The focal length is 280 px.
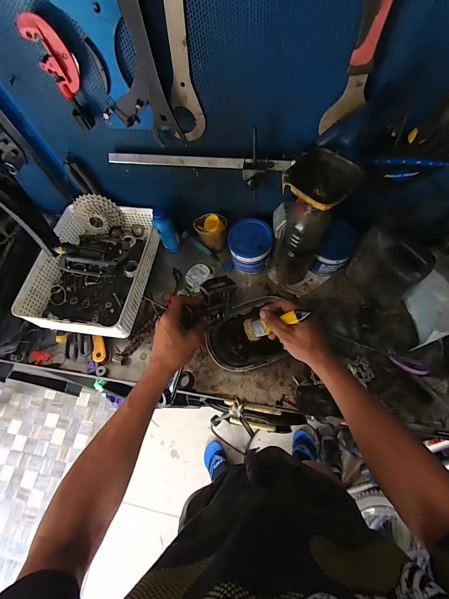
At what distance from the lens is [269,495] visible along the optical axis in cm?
38.8

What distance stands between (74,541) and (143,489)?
109.6 cm

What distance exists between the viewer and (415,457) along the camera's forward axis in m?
0.348

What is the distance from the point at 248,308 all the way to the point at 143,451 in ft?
3.591

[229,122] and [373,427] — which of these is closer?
[373,427]

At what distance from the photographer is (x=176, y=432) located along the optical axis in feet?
4.539

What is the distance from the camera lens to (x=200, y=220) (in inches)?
27.35

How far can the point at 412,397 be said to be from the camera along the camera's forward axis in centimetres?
54.6

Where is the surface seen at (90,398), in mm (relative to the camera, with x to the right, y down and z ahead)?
(-717, 533, 1489)

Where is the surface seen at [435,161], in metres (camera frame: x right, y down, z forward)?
(0.332, -0.218, 0.438)

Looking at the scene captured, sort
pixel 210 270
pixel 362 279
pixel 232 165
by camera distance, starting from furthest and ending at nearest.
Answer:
pixel 210 270 > pixel 362 279 > pixel 232 165

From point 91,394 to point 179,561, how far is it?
1.372 meters

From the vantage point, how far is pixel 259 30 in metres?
0.371

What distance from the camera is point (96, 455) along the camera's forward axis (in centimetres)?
36.3

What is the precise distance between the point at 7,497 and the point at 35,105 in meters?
1.658

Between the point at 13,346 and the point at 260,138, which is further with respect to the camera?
the point at 13,346

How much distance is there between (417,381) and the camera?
55.8 cm

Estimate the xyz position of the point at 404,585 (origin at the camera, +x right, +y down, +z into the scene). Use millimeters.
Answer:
(150, 238, 230)

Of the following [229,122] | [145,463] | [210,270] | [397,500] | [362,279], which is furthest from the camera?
[145,463]

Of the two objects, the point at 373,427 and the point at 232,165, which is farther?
the point at 232,165

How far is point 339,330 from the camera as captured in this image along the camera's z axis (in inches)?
24.63

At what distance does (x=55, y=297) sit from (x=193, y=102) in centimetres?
52.8

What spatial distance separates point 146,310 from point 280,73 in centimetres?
54.3
